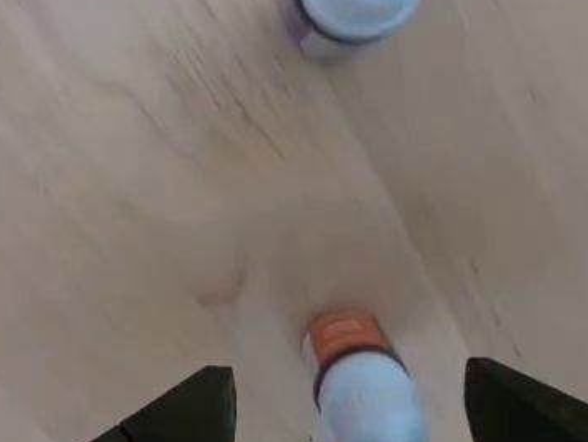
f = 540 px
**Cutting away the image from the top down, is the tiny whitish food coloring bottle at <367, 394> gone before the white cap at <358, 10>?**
no

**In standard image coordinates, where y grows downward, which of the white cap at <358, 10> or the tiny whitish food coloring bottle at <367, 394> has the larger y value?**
the tiny whitish food coloring bottle

